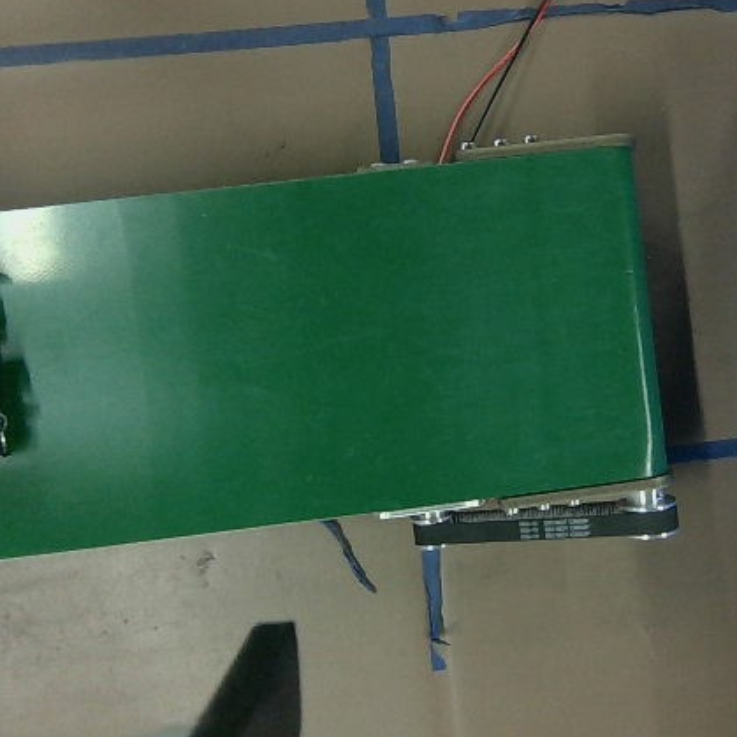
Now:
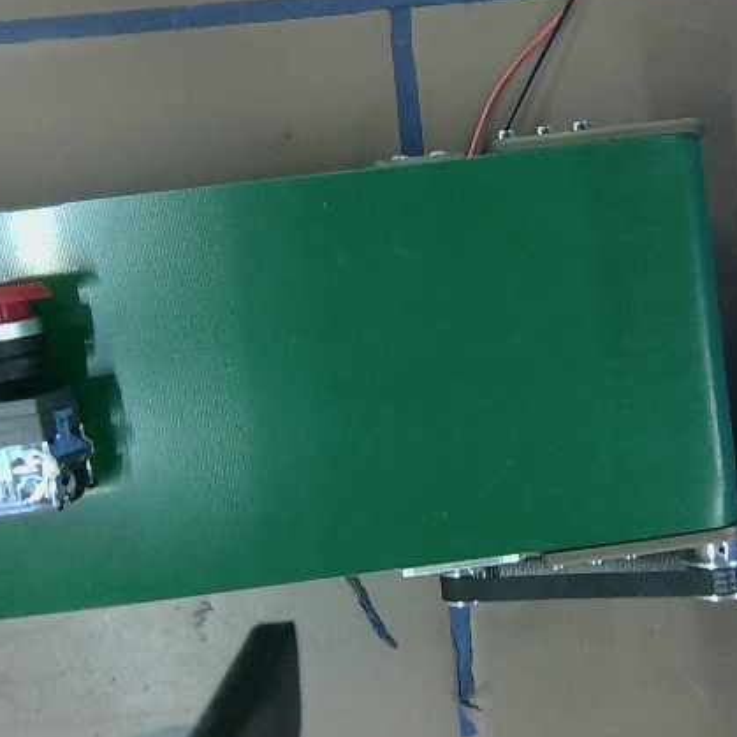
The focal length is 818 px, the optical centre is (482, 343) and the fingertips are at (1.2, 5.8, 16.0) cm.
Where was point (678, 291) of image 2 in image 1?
[611, 281]
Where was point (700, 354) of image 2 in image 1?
[631, 335]
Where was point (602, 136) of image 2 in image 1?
[549, 148]
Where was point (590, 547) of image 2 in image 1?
[538, 494]
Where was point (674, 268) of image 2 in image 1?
[608, 262]
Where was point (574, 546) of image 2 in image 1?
[519, 493]
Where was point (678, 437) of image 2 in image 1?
[609, 401]
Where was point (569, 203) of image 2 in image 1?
[515, 206]
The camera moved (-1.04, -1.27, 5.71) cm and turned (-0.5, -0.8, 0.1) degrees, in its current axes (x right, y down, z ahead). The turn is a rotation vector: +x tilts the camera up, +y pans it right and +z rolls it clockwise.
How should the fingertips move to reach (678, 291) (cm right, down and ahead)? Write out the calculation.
Match in image 1: (611, 281)
Lens distortion: small
Without the rotation = (611, 281) rotated by (0.5, 0.8, -0.1) degrees = (623, 273)
Parallax in x = 623 - 678 = -55 px
Pixels from centre = 623 - 482 = 141 px
Depth = (focal length * move right - pixels from centre * move ahead) / parallax = (818 * (-1.04) - 141 * 5.71) / (-55) = (-850.72 - 805.11) / (-55) = -1655.83 / (-55) = 30.1 cm
Right of the camera = (x - centre x) * depth / focal length = (678 - 482) * 30.1 / 818 = 7.2 cm
Down from the camera = (y - centre y) * depth / focal length = (291 - 343) * 30.1 / 818 = -1.9 cm
From the fingertips = (right, down, depth) - fingertips = (7.2, -1.9, 30.1) - (1.2, 5.8, 16.0) = (6.0, -7.7, 14.1) cm
Would the fingertips close on that exact spot? no
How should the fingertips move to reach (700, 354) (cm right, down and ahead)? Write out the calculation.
Match in image 1: (631, 335)
Lens distortion: small
Without the rotation = (631, 335) rotated by (0.5, 0.8, -0.1) degrees = (643, 328)
Parallax in x = 643 - 700 = -57 px
Pixels from centre = 643 - 482 = 161 px
Depth = (focal length * move right - pixels from centre * move ahead) / parallax = (818 * (-1.04) - 161 * 5.71) / (-57) = (-850.72 - 919.31) / (-57) = -1770.03 / (-57) = 31.1 cm
Right of the camera = (x - centre x) * depth / focal length = (700 - 482) * 31.1 / 818 = 8.3 cm
Down from the camera = (y - centre y) * depth / focal length = (354 - 343) * 31.1 / 818 = 0.4 cm
From the fingertips = (right, down, depth) - fingertips = (8.3, 0.4, 31.1) - (1.2, 5.8, 16.0) = (7.1, -5.4, 15.1) cm
Would the fingertips close on that exact spot? no
